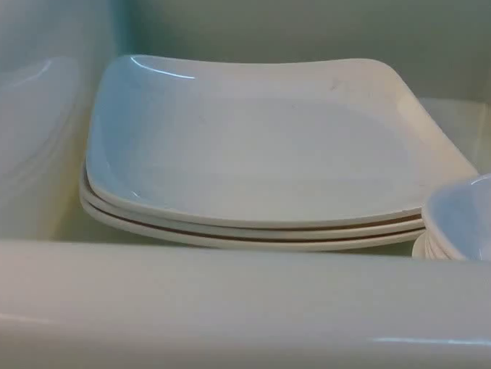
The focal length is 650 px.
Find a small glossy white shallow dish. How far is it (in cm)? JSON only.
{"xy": [249, 146], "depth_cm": 45.1}
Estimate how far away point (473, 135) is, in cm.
53.9
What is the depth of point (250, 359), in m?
0.122
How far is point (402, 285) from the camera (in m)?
0.133
